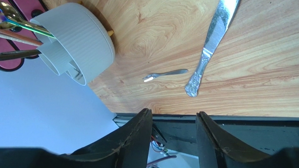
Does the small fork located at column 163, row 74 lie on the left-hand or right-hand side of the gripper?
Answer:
Left
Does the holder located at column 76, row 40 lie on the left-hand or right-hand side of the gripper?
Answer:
Left
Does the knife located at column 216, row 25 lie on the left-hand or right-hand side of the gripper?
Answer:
Right
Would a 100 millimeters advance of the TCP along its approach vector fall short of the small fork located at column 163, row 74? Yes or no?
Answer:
Yes
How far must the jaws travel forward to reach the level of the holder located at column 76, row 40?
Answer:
19.6 centimeters
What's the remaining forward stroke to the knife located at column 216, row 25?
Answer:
11.6 centimeters
